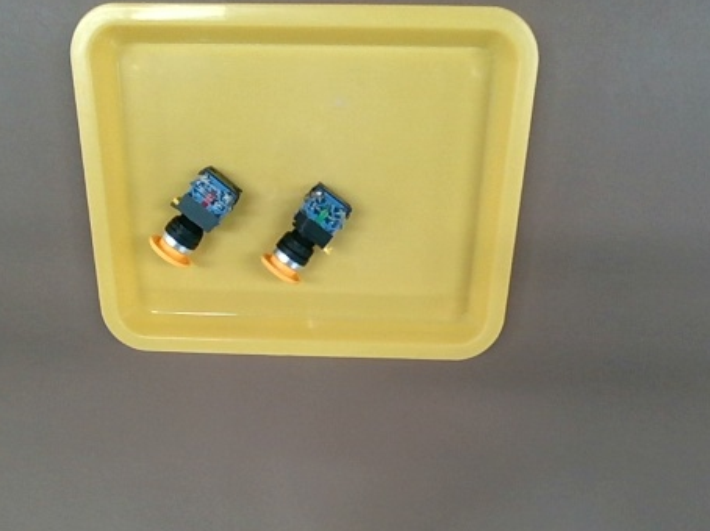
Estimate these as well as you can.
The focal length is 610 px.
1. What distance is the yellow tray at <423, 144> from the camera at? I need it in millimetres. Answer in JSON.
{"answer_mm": 473}
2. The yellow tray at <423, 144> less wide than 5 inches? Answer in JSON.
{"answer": false}
